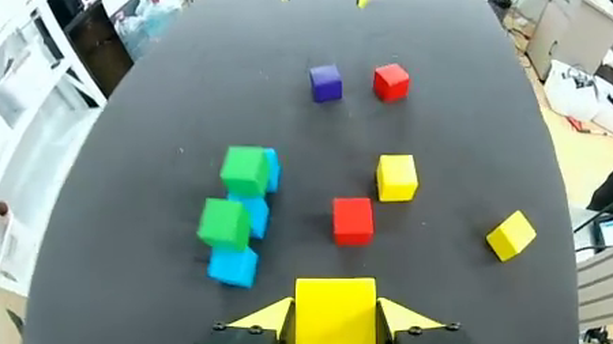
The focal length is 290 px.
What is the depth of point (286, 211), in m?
0.268
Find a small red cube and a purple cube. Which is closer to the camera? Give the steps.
Small red cube: at (353, 214), depth: about 23.2 cm
Purple cube: at (326, 78), depth: about 30.6 cm
Compare the depths: 23.2 < 30.6
Answer: small red cube
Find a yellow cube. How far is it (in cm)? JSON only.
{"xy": [335, 309], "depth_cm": 10.4}
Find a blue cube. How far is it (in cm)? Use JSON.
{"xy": [232, 268], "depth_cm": 21.1}
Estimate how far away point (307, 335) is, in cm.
10.0
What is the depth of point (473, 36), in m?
0.407
